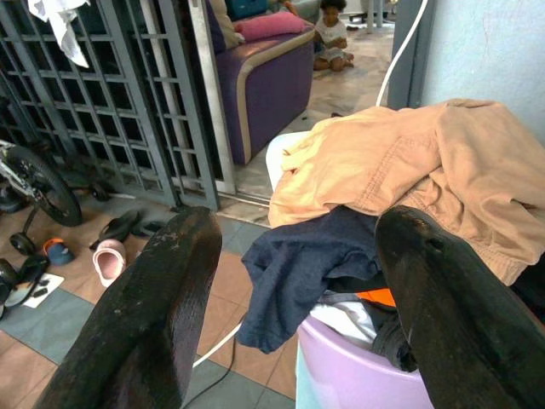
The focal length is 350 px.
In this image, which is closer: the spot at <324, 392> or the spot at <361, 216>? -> The spot at <361, 216> is closest.
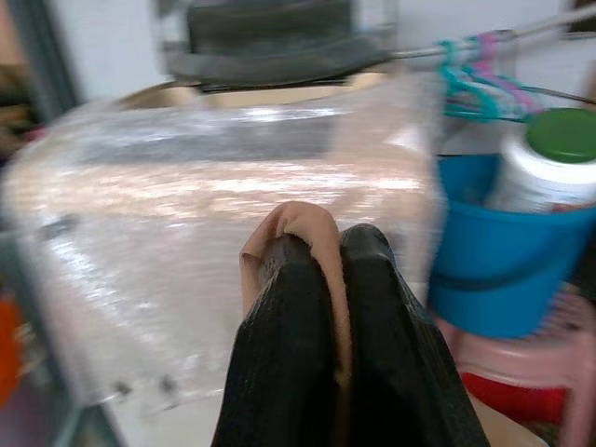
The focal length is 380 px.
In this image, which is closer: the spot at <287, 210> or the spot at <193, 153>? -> The spot at <287, 210> is closest.
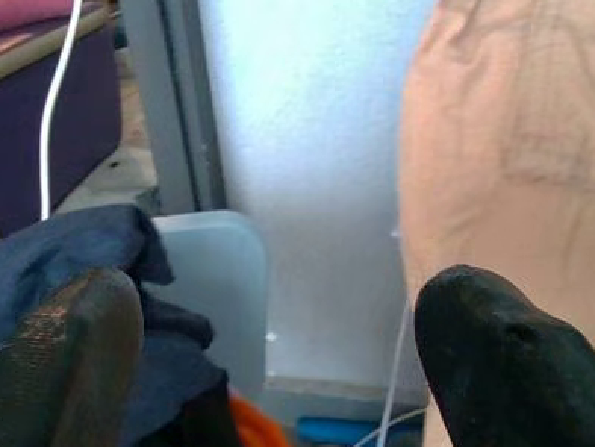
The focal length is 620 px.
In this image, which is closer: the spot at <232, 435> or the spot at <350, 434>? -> The spot at <232, 435> is closest.
